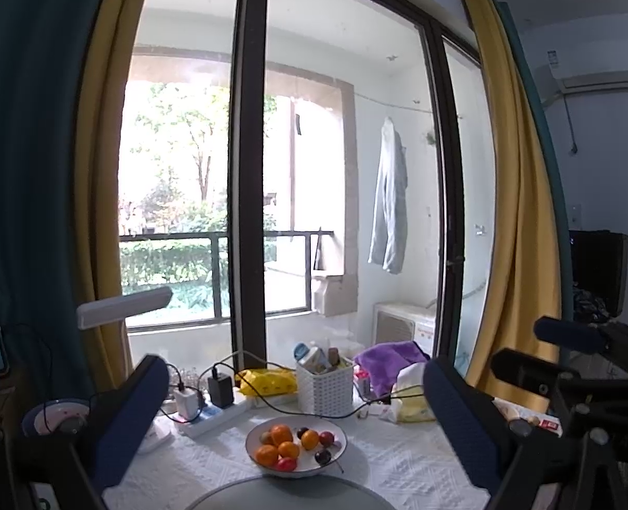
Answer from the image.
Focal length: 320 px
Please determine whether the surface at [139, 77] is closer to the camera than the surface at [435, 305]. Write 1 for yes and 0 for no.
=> 1
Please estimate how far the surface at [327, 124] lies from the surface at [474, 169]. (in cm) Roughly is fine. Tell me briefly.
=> I get 102 cm.
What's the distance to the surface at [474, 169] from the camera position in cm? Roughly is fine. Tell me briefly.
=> About 150 cm.
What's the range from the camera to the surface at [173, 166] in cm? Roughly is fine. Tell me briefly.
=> 66 cm from the camera.
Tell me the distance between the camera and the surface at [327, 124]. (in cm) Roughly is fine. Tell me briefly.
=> Estimated at 88 cm.
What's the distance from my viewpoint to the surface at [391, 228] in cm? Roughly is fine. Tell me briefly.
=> 108 cm.
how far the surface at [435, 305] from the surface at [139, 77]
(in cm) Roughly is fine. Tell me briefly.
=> roughly 130 cm
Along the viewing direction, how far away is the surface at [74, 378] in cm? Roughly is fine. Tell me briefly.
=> I'd say 45 cm.
